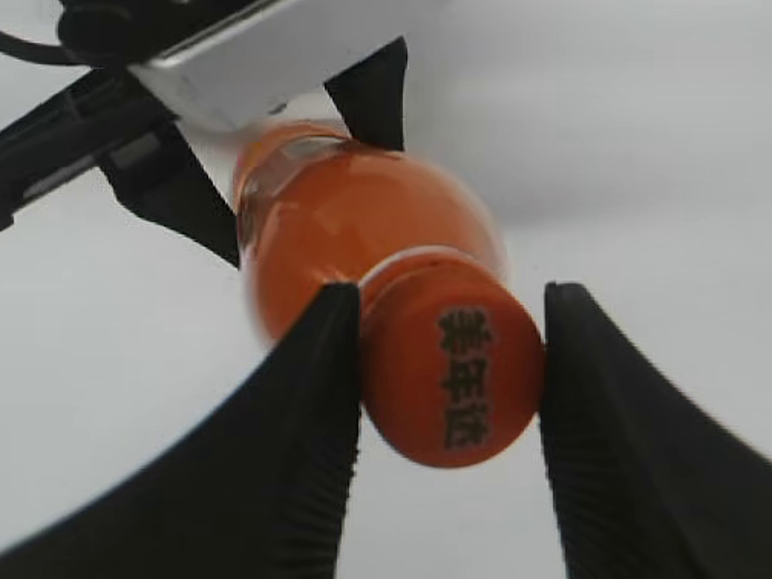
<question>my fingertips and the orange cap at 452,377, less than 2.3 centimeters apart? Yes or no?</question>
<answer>Yes</answer>
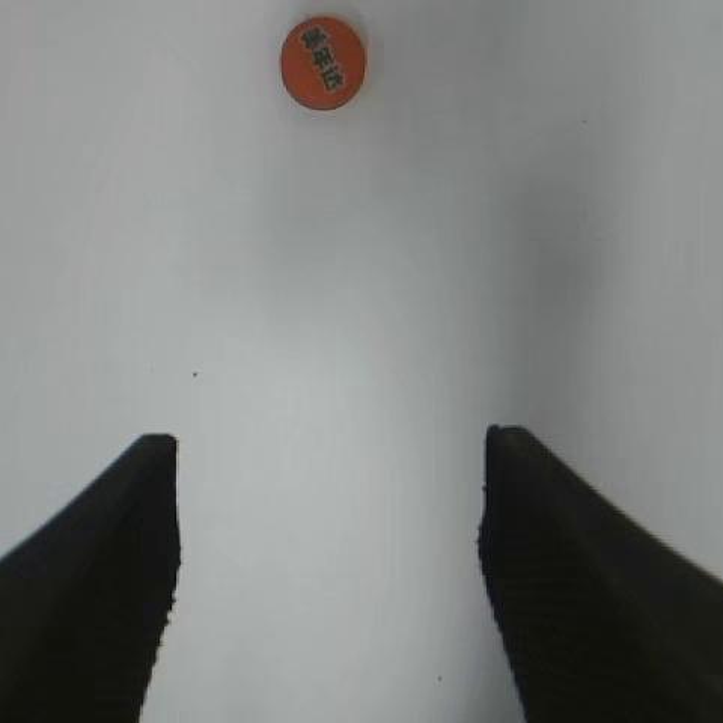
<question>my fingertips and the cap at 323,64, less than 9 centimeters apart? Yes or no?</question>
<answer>No</answer>
